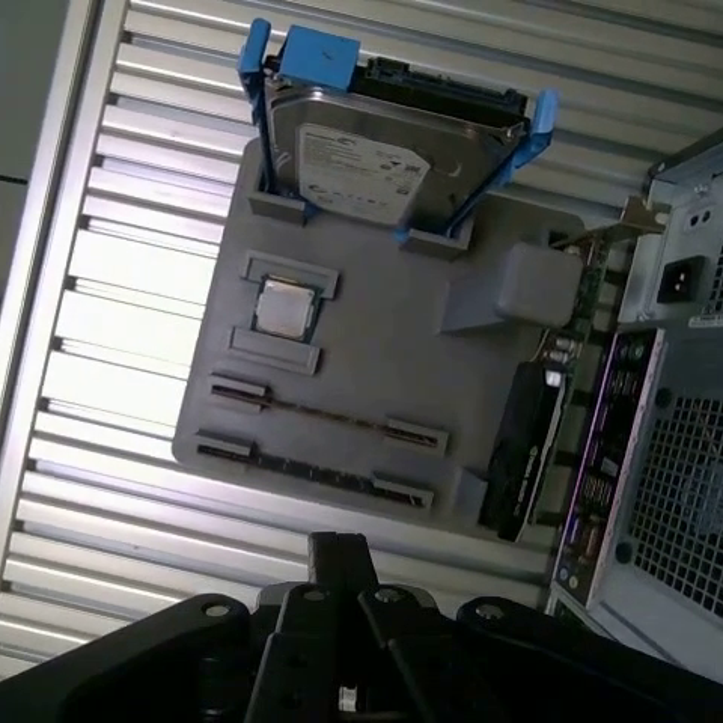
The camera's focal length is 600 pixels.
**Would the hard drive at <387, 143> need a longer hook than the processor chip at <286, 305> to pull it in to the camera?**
no

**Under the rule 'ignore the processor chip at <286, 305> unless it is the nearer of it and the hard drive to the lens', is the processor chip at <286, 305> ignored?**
yes

